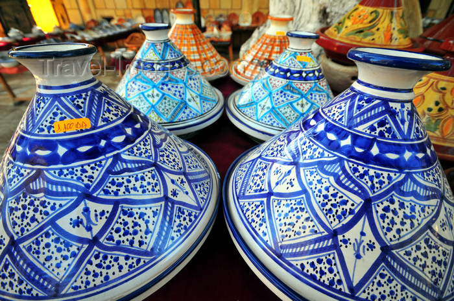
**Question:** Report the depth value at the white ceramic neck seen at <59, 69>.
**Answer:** The white ceramic neck seen at <59, 69> lies at roughly 0.256 m from the camera.

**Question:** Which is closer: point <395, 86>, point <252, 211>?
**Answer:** The nearer to the camera, of point <395, 86> and point <252, 211>, is point <395, 86>.

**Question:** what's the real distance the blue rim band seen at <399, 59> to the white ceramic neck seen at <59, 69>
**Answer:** The estimated distance from the white ceramic neck seen at <59, 69> to the blue rim band seen at <399, 59> is 0.289 m.

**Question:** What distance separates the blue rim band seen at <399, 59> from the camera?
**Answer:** From where the picture was taken, the blue rim band seen at <399, 59> is about 0.222 m away.

